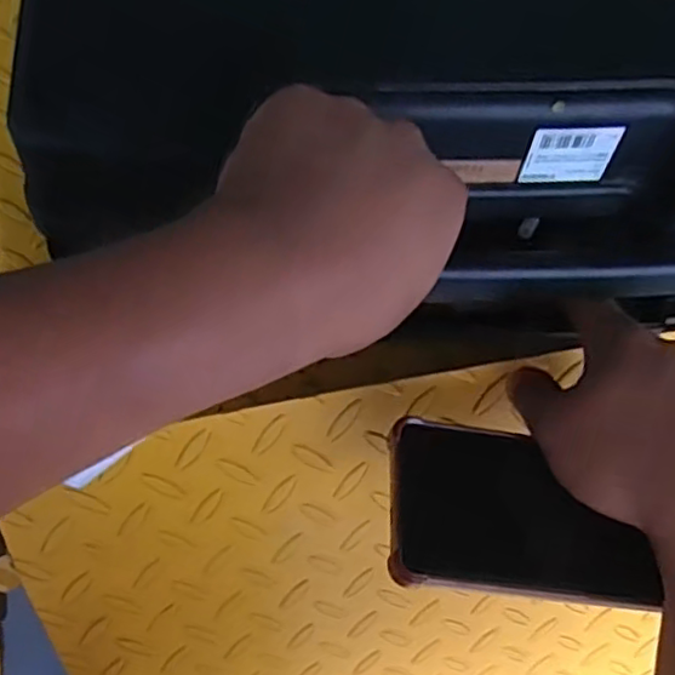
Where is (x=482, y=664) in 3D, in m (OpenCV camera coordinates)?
(0.105, 0.236, 0.491)

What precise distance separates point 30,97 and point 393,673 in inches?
15.95

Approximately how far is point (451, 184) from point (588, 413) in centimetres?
11.8

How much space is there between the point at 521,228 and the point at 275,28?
15.7 cm

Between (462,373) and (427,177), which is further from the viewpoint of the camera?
(462,373)

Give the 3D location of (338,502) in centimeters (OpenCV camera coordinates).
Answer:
(0.1, 9.8, 40.9)

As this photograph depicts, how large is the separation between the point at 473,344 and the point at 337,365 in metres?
0.083

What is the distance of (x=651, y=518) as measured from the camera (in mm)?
290

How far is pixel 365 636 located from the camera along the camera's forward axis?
45.9cm

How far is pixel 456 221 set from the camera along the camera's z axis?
28.4cm

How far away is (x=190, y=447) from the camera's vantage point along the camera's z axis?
383 mm

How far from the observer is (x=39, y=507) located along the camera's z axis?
1.220 ft

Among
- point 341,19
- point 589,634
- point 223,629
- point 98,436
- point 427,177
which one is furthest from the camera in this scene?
point 589,634

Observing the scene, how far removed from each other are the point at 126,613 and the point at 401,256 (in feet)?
0.946

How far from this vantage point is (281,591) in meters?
0.427

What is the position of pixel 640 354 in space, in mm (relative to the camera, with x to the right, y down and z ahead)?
(129, 11, 324)

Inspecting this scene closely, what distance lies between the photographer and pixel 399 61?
0.386 metres

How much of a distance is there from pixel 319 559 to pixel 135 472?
12.5 centimetres

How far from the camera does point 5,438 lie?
193 millimetres

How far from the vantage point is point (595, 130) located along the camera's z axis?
363 millimetres

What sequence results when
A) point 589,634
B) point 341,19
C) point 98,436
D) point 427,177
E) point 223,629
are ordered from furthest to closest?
point 589,634
point 223,629
point 341,19
point 427,177
point 98,436

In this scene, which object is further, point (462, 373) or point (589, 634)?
point (589, 634)

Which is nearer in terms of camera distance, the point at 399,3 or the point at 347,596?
the point at 399,3
